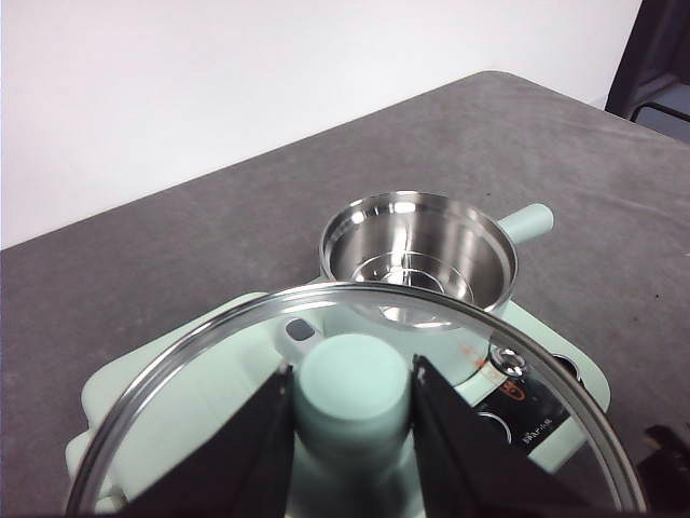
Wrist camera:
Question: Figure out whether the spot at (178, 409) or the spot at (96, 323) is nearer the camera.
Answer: spot at (178, 409)

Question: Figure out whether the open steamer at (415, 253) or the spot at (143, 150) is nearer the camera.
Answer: open steamer at (415, 253)

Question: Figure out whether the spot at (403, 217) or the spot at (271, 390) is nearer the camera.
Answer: spot at (271, 390)

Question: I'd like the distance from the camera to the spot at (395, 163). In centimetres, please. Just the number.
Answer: 74.7

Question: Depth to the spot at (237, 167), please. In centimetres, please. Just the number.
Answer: 73.0

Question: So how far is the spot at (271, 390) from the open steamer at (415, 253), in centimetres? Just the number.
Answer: 36.1

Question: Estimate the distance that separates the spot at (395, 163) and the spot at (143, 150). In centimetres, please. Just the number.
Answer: 35.3

